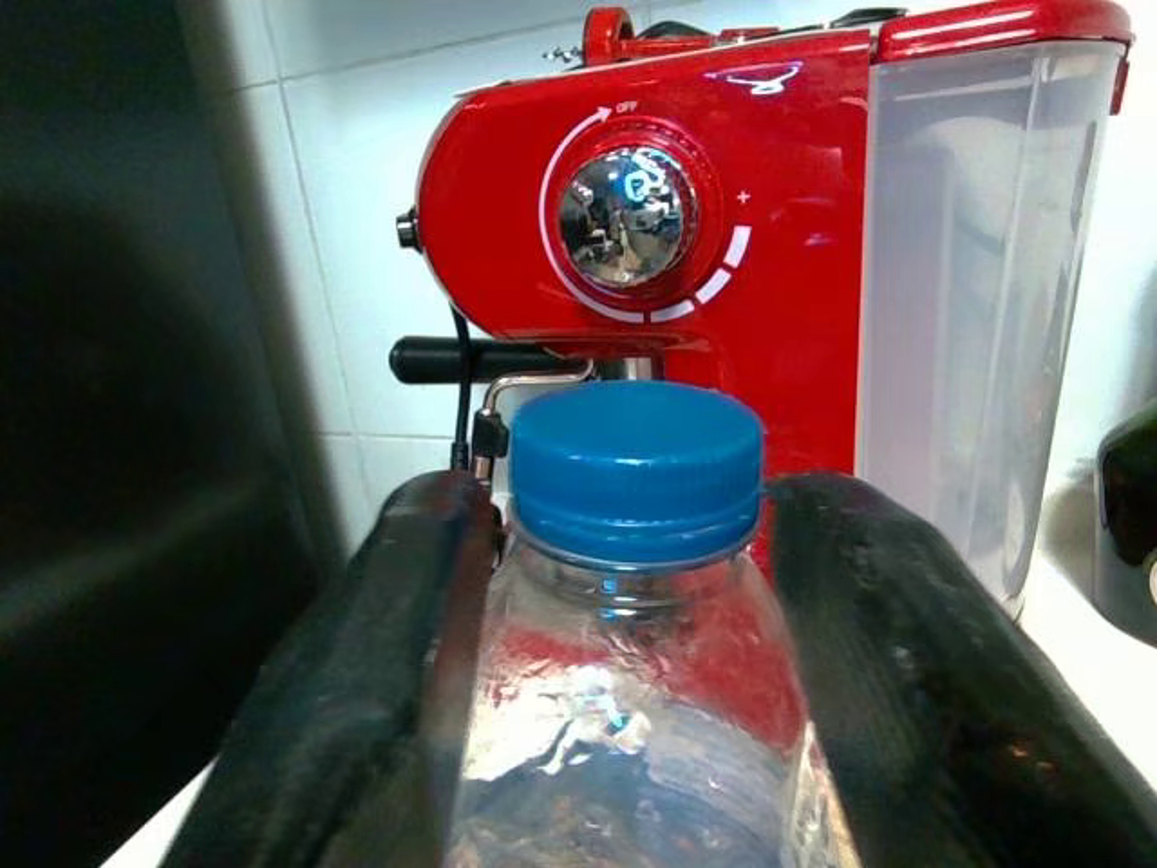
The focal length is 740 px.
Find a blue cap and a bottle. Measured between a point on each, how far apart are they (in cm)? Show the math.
Blue cap: pixel (633, 474), depth ≈ 7.8 cm
Bottle: pixel (640, 736), depth ≈ 9.5 cm
Gap in the image plane ≈ 3.5 cm
Depth gap = 9.5 − 7.8 = 1.7 cm
Straight-line distance = √(gap in the image plane² + depth gap²) = √(3.5² + 1.7²) = 3.9 cm
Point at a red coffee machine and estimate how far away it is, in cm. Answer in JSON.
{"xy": [821, 221], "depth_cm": 20.6}
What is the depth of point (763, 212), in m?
0.208
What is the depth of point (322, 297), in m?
0.553
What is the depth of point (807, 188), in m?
0.203
